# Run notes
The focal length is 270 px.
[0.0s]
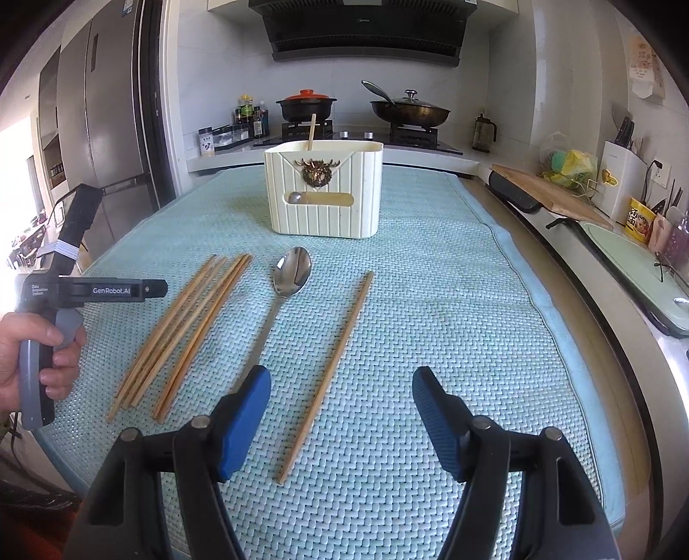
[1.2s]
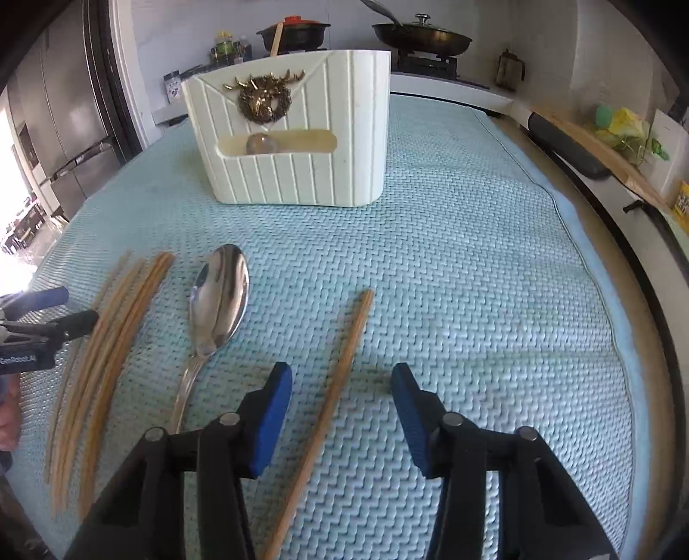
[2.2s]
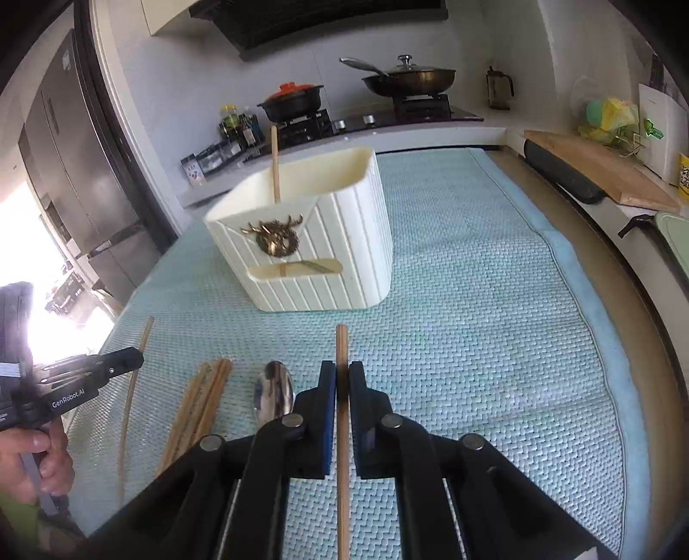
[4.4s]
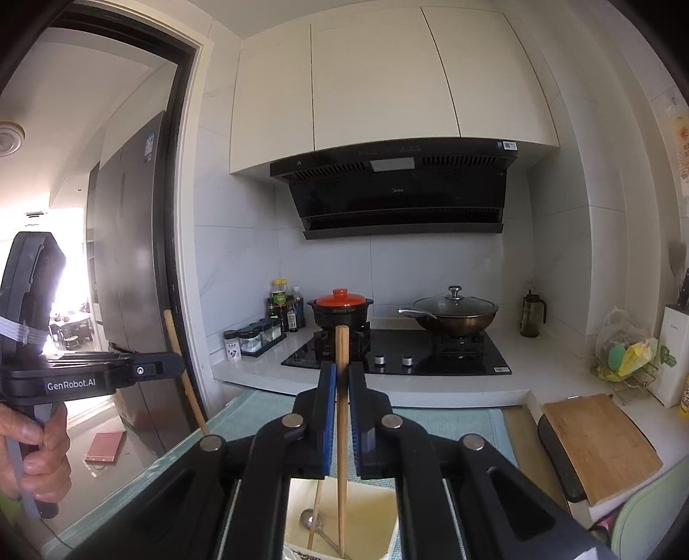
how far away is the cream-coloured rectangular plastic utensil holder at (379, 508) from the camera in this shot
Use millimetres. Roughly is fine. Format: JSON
{"estimate_mm": 267}
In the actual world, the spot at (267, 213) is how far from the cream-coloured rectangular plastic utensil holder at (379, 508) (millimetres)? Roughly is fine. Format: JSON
{"estimate_mm": 1218}
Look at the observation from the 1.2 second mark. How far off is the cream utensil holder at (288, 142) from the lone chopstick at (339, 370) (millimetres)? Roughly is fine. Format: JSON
{"estimate_mm": 152}
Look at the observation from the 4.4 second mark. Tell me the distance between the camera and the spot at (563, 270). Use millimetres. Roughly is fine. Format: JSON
{"estimate_mm": 679}
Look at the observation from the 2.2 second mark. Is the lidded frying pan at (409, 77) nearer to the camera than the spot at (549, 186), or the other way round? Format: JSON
{"estimate": "spot at (549, 186)"}
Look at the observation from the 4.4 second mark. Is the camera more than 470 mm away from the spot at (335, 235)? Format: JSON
{"estimate": true}
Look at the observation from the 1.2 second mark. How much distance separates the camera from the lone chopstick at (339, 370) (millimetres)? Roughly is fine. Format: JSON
{"estimate_mm": 127}
